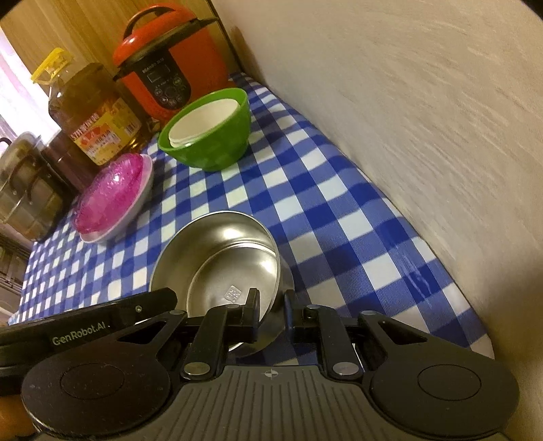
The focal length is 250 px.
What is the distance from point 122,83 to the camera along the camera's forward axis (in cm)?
46.4

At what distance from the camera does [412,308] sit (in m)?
0.181

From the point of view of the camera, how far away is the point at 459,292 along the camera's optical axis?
0.170 meters

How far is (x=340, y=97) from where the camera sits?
234 millimetres

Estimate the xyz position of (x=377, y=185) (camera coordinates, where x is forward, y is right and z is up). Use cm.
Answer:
(26.4, 12.1, 5.6)

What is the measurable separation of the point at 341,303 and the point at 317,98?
250 mm

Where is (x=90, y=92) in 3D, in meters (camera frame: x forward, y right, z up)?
(0.373, -0.385, 0.304)

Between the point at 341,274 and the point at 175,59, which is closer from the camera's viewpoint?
the point at 341,274

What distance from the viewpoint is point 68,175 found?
508mm

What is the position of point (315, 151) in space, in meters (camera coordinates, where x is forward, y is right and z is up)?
(0.316, 0.059, 0.108)

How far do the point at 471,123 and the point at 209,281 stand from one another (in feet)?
0.693

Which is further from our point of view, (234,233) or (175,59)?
(175,59)

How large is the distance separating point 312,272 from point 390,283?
7.3 centimetres

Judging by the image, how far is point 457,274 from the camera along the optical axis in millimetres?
173

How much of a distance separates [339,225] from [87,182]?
65.7 cm

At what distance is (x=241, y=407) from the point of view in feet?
0.146

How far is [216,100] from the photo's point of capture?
36.9 cm

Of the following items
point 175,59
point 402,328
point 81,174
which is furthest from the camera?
point 81,174

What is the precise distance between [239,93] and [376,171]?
9.19 inches

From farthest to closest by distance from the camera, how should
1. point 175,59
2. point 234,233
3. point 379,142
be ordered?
point 175,59, point 379,142, point 234,233

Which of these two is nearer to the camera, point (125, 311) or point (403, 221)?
point (125, 311)

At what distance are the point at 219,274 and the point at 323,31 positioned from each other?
0.238 meters

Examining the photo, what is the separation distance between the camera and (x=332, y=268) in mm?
228
